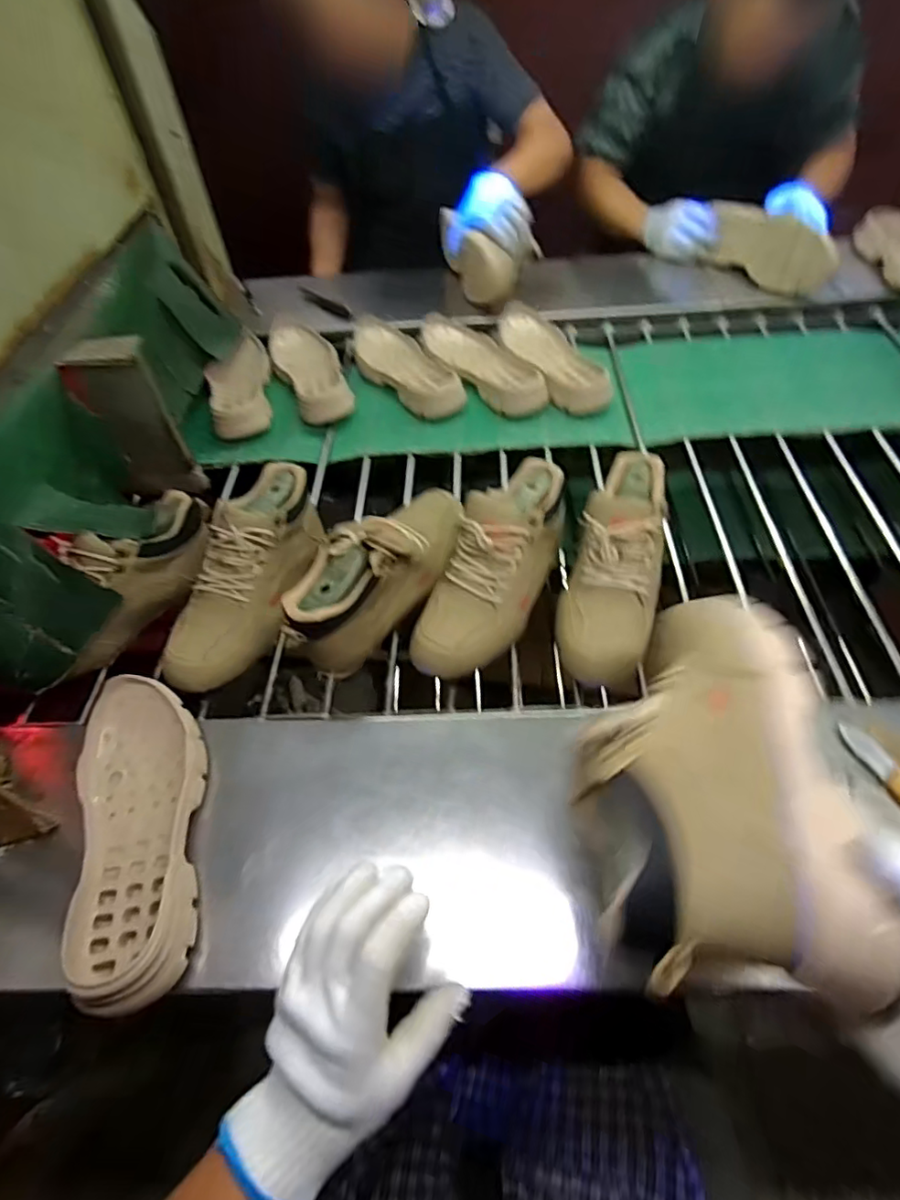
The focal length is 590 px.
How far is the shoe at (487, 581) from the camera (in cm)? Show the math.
Edge pixels: (540, 458), (451, 680)
Real size across the view ≈ 27.4 cm
Size in the image = √((540 − 451)² + (680 − 458)²) = 239 px
Distance from the camera = focal length × real size ÷ size in the image = 590 × 27.4 ÷ 239 = 67.6 cm
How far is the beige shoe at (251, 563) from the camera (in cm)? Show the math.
Edge pixels: (290, 463), (207, 693)
Real size across the view ≈ 28.5 cm
Size in the image = √((290 − 207)² + (693 − 463)²) = 245 px
Distance from the camera = focal length × real size ÷ size in the image = 590 × 28.5 ÷ 245 = 68.6 cm
